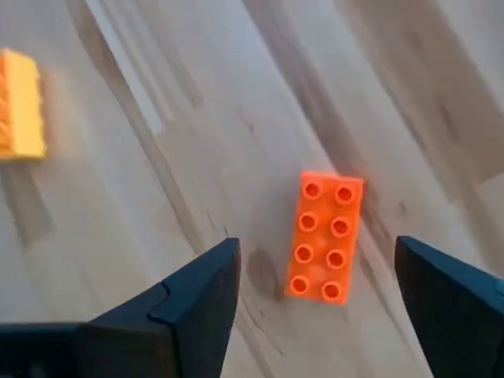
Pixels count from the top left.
In which direction, leftward or rightward from the camera, would a sideways sweep of the red-orange block @ <325, 239> bring it into contact with the orange-yellow block @ <6, 105>?
=> leftward
Seen by the camera, which item is not farther right, the red-orange block @ <325, 239> or the orange-yellow block @ <6, 105>?
=> the orange-yellow block
